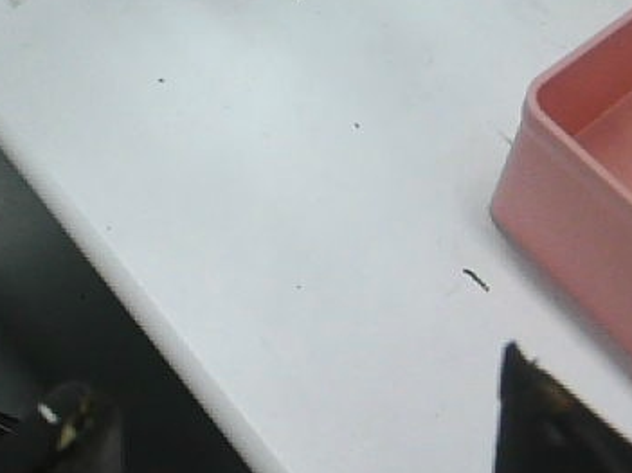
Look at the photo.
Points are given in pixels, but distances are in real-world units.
Estimate the distance that separates the spot at (562,223) and the spot at (191,369).
Somewhere around 17.8 cm.
Give me the depth of the spot at (20,261).
It's about 115.9 cm away.
Find the depth of the spot at (562,223).
It's about 39.4 cm away.
Tell me the distance between the spot at (8,358) and the spot at (89,53).
Close to 73.8 cm.
Which is nearer in depth, the spot at (8,358) or the spot at (335,279)?
The closer one is the spot at (335,279).
Report the point-to-point distance between the spot at (20,261) and the spot at (335,279).
About 83.2 cm apart.
